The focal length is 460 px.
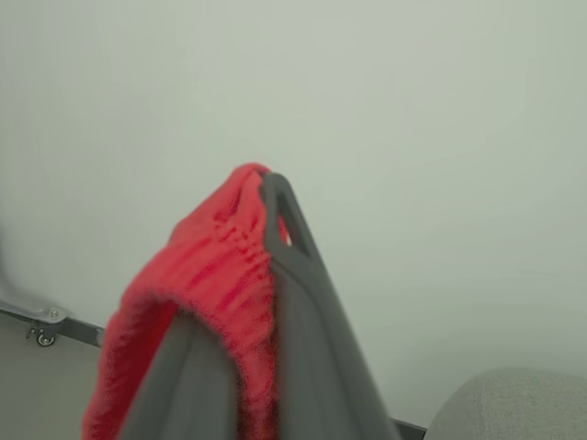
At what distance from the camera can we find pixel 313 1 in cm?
66.0

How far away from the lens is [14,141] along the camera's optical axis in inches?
35.04

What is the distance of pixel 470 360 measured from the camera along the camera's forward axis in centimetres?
80.4

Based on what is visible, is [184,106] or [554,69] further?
[184,106]

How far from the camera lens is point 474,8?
0.617 metres

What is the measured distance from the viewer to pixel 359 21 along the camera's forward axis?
0.657m

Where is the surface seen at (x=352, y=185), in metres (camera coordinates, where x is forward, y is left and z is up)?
(0.748, -0.093, 0.056)

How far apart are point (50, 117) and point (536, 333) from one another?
3.059 feet

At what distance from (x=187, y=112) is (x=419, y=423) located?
68.0cm

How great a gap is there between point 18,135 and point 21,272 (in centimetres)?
32.3

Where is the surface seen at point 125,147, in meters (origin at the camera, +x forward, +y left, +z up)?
(0.830, 0.319, 0.136)

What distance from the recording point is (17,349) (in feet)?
3.135

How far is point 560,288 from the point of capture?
0.726 m

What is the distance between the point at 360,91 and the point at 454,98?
129 mm

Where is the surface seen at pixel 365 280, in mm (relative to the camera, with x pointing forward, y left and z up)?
(800, -117, -100)

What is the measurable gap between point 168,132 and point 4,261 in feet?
1.800

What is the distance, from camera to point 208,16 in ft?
2.318

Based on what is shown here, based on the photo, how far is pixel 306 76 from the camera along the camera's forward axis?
704mm

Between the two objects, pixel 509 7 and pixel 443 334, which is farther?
pixel 443 334

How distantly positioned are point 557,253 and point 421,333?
0.782ft
